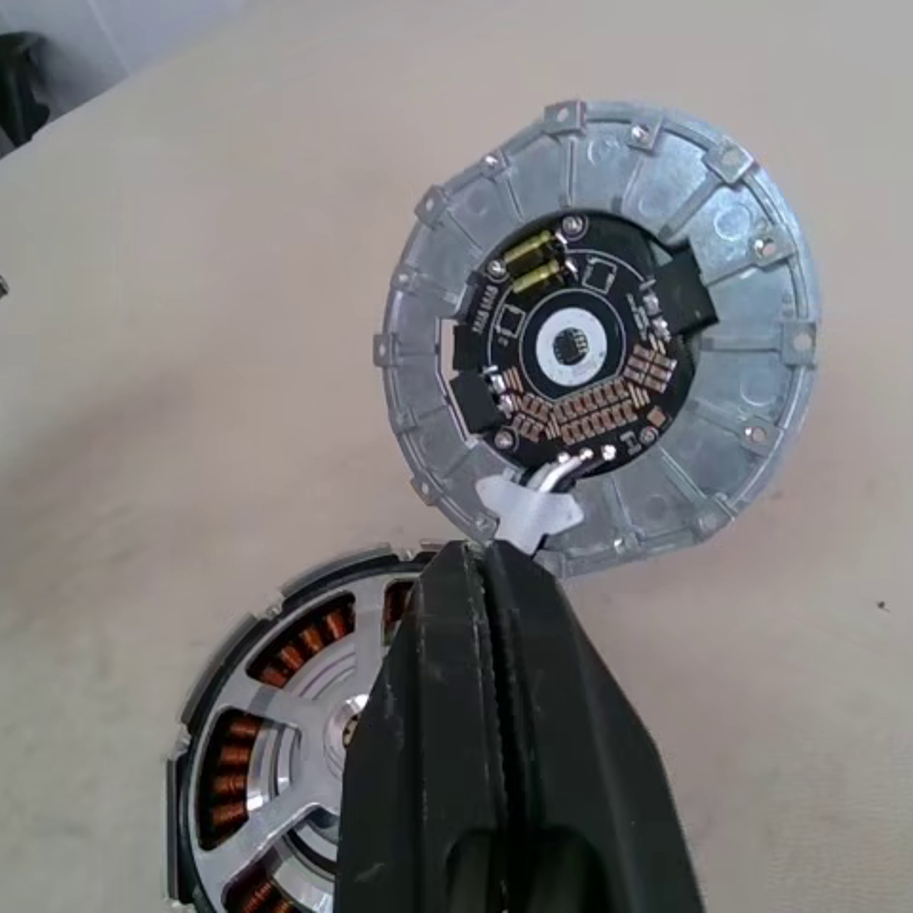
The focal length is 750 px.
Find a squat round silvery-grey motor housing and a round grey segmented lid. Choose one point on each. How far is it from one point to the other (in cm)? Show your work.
Squat round silvery-grey motor housing: at (638, 350), depth ≈ 11.9 cm
Round grey segmented lid: at (655, 170), depth ≈ 11.3 cm
Offset in the image plane ≈ 2.7 cm
Depth offset = 11.9 - 11.3 = 0.6 cm
Straight-line distance = √(offset in the image plane² + depth offset²) = √(2.7² + 0.6²) = 2.8 cm
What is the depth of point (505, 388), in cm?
13.0
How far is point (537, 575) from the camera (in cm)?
8.7
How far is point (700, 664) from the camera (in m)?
0.14
